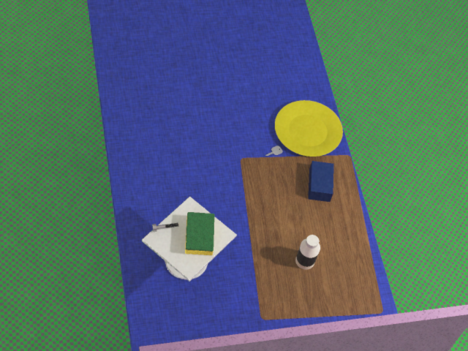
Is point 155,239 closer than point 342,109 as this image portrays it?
Yes

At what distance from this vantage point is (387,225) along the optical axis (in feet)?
10.936

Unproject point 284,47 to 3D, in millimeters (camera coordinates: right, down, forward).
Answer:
(146, -368, 2611)

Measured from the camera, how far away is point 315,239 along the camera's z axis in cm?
215.5

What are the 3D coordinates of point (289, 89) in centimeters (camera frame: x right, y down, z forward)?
(15.6, -24.0, 253.0)

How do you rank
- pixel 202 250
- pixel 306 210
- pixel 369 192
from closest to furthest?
pixel 202 250, pixel 306 210, pixel 369 192

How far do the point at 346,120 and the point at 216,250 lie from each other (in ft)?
5.273

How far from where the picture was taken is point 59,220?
319.7cm

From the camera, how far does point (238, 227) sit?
2.273 m

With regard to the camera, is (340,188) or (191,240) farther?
(340,188)

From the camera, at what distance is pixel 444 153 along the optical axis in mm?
3540

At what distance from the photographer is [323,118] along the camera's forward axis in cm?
247.8

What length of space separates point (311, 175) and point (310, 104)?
248 millimetres

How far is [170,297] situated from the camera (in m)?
2.148

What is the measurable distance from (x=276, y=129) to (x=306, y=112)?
11.3cm

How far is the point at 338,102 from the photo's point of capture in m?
3.623

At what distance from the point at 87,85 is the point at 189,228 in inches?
62.48
